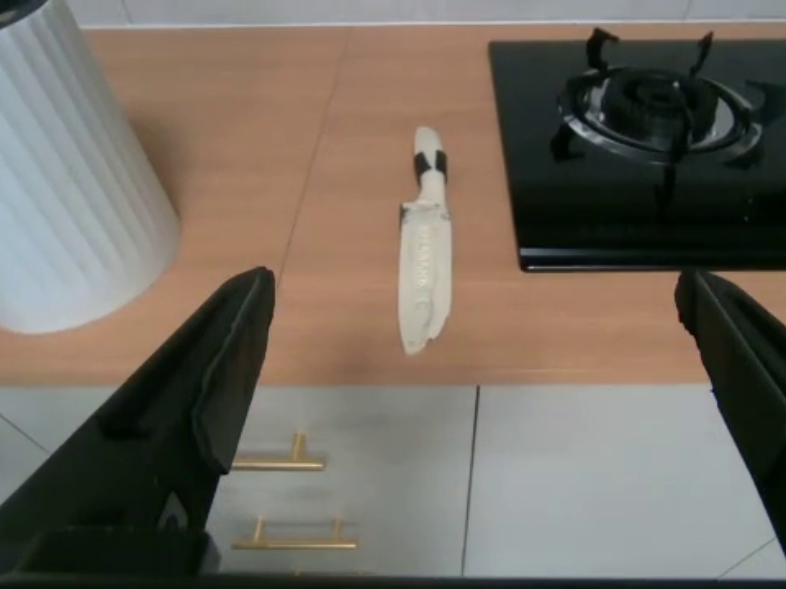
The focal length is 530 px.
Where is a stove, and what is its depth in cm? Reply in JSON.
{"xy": [701, 157], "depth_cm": 48.4}
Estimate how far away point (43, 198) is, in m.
0.313
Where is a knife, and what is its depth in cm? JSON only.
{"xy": [426, 252], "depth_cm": 39.7}
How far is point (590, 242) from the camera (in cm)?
42.2
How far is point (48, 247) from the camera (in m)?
0.334
